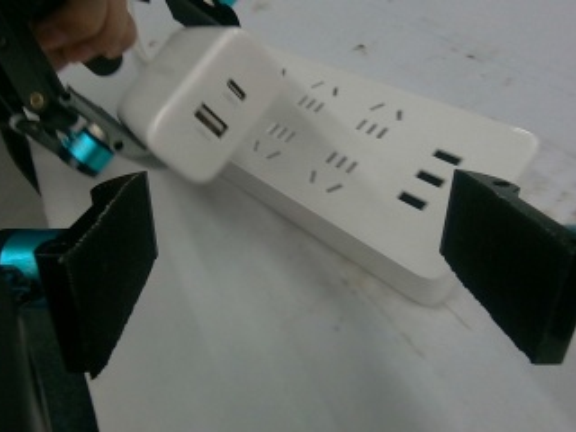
Ranking the point at (335,159) and the charger seen at (202,103) by distance from the camera, which comes out farther?
[a] the point at (335,159)
[b] the charger seen at (202,103)
a
The charger seen at (202,103) is how far from the white power strip seen at (389,180)?
[a] 4.3 cm
[b] 9.4 cm
[c] 1.9 cm
[d] 20.5 cm
b
The white power strip seen at (389,180) and the point at (517,47): which of them is farther from the lens?
[a] the white power strip seen at (389,180)
[b] the point at (517,47)
b
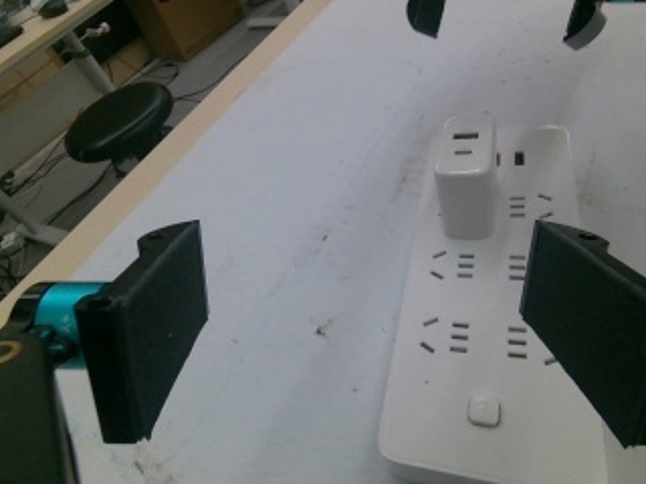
Ranking the strip seen at (483,353) and the point at (394,178) by distance from the camera, which comes out farther?
[a] the strip seen at (483,353)
[b] the point at (394,178)
b
The strip seen at (483,353) is how far from the point at (394,178)?
[a] 34.2 cm
[b] 16.9 cm
b
The point at (574,148) and the charger seen at (465,182): which of them is farther from the lens?
[a] the charger seen at (465,182)
[b] the point at (574,148)
b
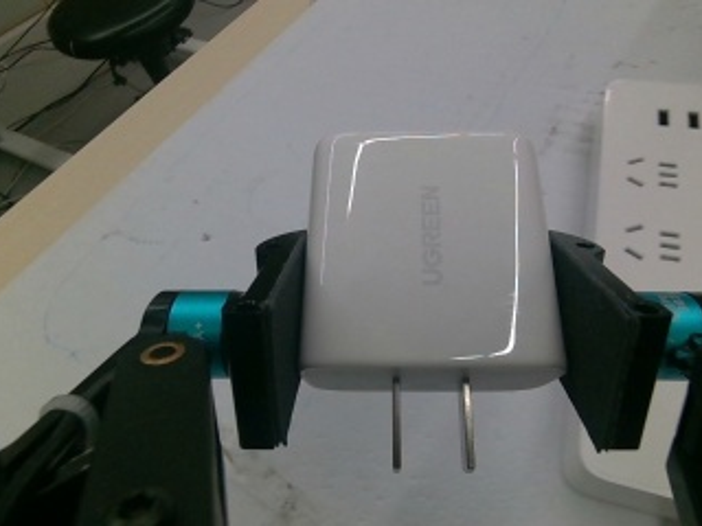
Ranking the point at (681,49) and the white UGREEN charger seen at (426,264) by distance from the camera, which comes out farther?
[a] the point at (681,49)
[b] the white UGREEN charger seen at (426,264)
a
The white UGREEN charger seen at (426,264) is how far from the point at (112,108)?
[a] 83.3 cm
[b] 173.6 cm
b
The point at (453,362) and the point at (112,108): which of them is farther from the lens?
[a] the point at (112,108)
[b] the point at (453,362)
a
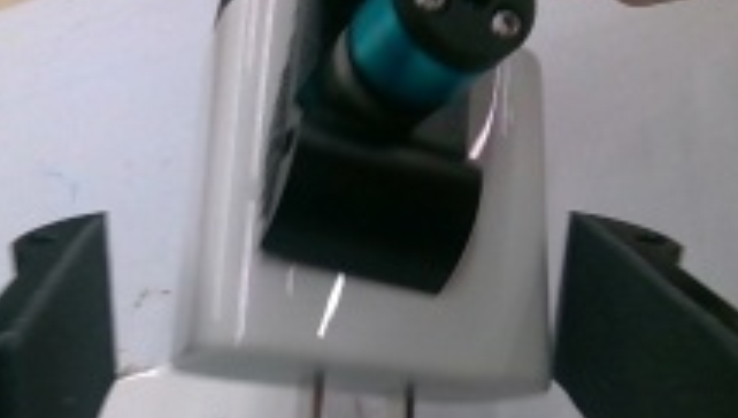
Ranking the point at (81,250) and the point at (32,222) by distance from the camera, which comes out farther?
[a] the point at (32,222)
[b] the point at (81,250)
a
The point at (81,250) is how far from the point at (22,229)?
[a] 25.8 cm
[b] 17.0 cm
a
The point at (243,247) and the point at (81,188): which of them is farther from the lens?
[a] the point at (243,247)
[b] the point at (81,188)
b
